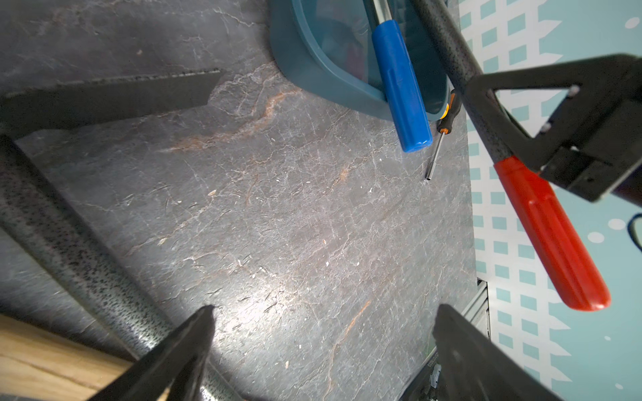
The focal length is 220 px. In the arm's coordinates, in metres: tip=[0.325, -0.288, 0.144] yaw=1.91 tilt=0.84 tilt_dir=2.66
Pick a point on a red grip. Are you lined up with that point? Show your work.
Red grip: at (576, 277)
Spot straight below the gripper: (229, 265)
Offset right in the picture ≈ 0.171 m
Offset up in the picture ≈ 0.000 m
Picture right, in the arm's axes = (cos(yaw), sin(yaw)) = (cos(1.91), sin(1.91)) = (-0.333, 0.943)
Picture up, in the arm's axes = (-sin(yaw), cos(yaw)) = (-0.943, -0.333)
Move = offset right · picture right + offset up · picture up = 0.171 · (-0.333, 0.943) + 0.000 · (-0.943, -0.333) = (-0.057, 0.161) m
Target = tip + move = (0.325, -0.288) + (-0.057, 0.161) = (0.268, -0.127) m
Length of the move = √((-0.057)² + 0.161²) = 0.171 m
Lined up (within 0.02 m)? 0.171 ≥ 0.02, so no
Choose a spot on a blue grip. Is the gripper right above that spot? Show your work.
Blue grip: at (404, 101)
Spot straight below the gripper: (229, 265)
Offset right in the picture ≈ 0.114 m
Offset up in the picture ≈ 0.134 m
Picture right, in the arm's axes = (cos(yaw), sin(yaw)) = (cos(1.91), sin(1.91)) = (-0.333, 0.943)
Picture up, in the arm's axes = (-sin(yaw), cos(yaw)) = (-0.943, -0.333)
Move = offset right · picture right + offset up · picture up = 0.114 · (-0.333, 0.943) + 0.134 · (-0.943, -0.333) = (-0.164, 0.063) m
Target = tip + move = (0.325, -0.288) + (-0.164, 0.063) = (0.161, -0.225) m
Length of the move = √((-0.164)² + 0.063²) = 0.176 m
Lined up (within 0.02 m)? 0.176 ≥ 0.02, so no
